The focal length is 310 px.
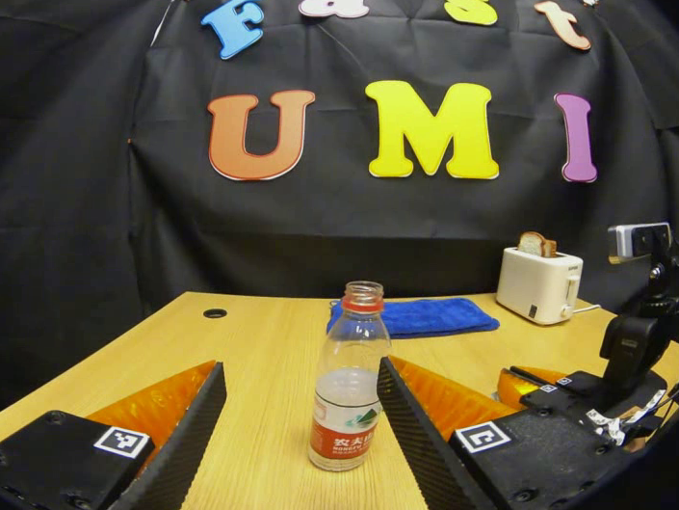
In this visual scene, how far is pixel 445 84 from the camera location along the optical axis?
2.138ft

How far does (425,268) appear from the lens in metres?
0.743

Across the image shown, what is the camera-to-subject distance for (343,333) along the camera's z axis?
199 millimetres

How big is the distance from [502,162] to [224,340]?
783 mm

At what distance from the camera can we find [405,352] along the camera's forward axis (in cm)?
48.1

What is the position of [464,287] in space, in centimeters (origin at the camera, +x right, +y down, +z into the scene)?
(33.9, 10.3, 77.3)

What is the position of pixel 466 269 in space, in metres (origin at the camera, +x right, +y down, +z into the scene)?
(0.334, 0.046, 0.753)

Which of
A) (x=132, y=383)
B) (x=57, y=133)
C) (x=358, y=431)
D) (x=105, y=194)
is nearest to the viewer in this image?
(x=358, y=431)

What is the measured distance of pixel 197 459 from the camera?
3.28 inches

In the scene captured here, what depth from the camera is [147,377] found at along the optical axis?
1.090 ft

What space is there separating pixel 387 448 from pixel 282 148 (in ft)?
2.317

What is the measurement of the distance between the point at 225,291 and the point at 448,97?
822 mm

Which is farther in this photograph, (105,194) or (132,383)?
(105,194)

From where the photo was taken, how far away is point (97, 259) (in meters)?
0.593

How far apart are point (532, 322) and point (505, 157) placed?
461 mm

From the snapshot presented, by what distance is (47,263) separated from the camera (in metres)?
0.464

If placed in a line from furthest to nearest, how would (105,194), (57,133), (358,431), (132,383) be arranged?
(105,194), (57,133), (132,383), (358,431)

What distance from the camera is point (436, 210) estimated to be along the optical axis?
2.323 ft

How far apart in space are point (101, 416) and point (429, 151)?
2.535 ft

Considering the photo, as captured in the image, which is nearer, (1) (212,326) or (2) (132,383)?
(2) (132,383)

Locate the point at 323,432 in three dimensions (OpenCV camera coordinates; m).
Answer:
(-0.008, 0.158, 0.203)

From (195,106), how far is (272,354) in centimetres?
73.2

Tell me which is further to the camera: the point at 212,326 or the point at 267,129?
the point at 267,129
